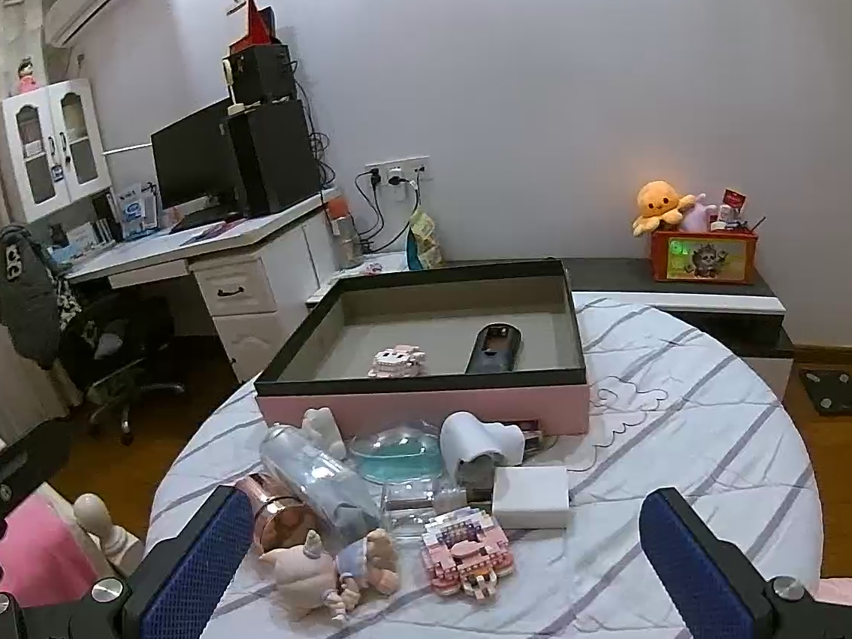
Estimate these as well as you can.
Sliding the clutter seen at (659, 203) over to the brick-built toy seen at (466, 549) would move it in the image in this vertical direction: down.
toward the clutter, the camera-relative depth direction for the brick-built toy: farther
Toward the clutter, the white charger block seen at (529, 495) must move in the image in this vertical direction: up.
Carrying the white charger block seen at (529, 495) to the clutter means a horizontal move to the right in the frame.
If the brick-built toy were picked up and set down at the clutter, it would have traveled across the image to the right.
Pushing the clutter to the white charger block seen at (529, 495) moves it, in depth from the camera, closer
